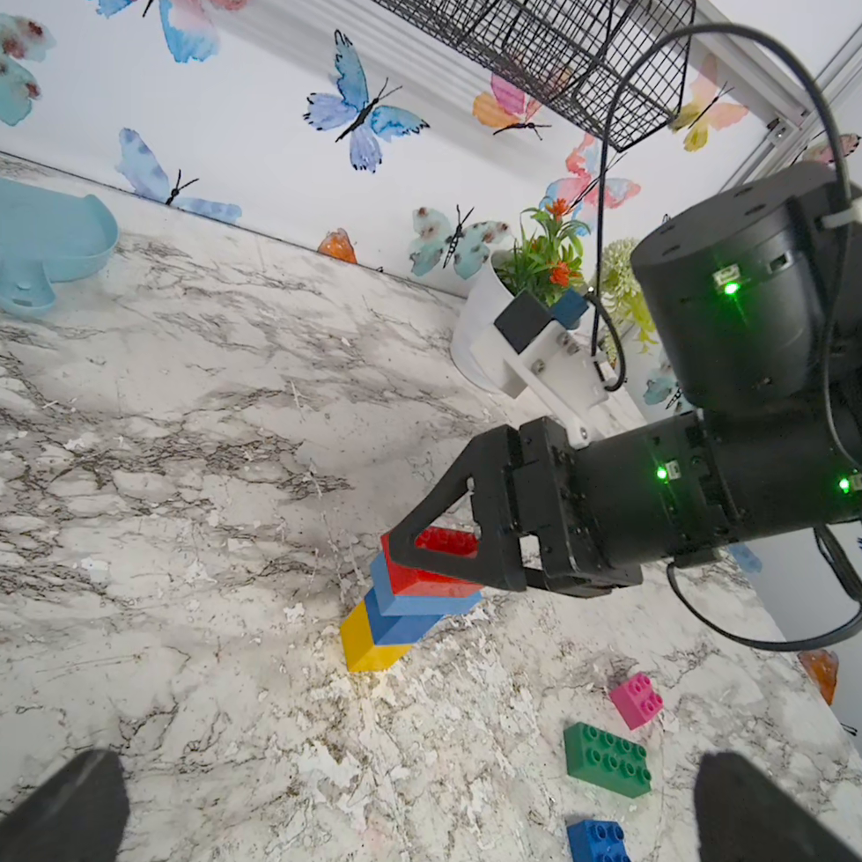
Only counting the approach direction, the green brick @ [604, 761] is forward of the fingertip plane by 8.8 inches.
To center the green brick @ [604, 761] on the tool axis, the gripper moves 5.8 inches right and 11.9 inches down.
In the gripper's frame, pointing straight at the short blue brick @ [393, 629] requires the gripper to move down.
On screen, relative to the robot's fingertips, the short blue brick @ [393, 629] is higher.
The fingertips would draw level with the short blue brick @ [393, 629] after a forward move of 7.6 inches.
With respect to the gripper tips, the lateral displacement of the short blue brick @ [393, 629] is 0.2 inches left.
